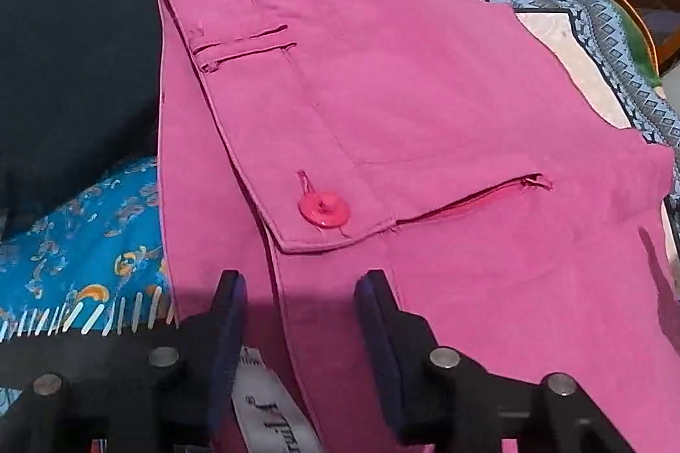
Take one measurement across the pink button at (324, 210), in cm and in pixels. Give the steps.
Actual size ≈ 1.7 cm
Opposite edges: (299, 208), (349, 212)
Size in pixels = √((349 − 299)² + (212 − 208)²) = 50 px
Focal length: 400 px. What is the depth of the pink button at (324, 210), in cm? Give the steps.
Depth = focal length × actual size / size in pixels = 400 × 1.7 / 50 = 13.6 cm
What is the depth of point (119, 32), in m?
0.19
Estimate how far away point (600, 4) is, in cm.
32.5
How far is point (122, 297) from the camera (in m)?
0.13
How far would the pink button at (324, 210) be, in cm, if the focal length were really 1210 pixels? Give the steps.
Depth = focal length × actual size / size in pixels = 1210 × 1.7 / 50 = 41.1 cm
